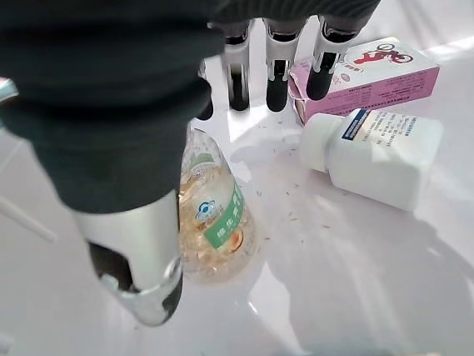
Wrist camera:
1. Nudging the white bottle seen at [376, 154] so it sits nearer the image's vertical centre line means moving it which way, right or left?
Left.
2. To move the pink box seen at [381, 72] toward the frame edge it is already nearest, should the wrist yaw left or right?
Left.
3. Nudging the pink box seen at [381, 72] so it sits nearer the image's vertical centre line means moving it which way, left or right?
Left.
